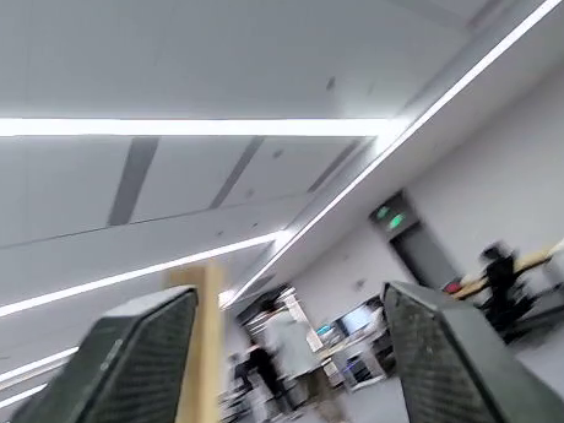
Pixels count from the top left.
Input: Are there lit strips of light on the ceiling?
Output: Yes, there are several bright light strips on the ceiling.
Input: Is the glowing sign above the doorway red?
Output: No, the glowing sign above the doorway is green.
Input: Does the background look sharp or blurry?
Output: Blurry
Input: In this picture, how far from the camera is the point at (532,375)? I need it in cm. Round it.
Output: around 6cm
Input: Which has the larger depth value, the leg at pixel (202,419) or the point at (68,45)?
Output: the point at (68,45)
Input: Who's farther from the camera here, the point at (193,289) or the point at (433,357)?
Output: the point at (193,289)
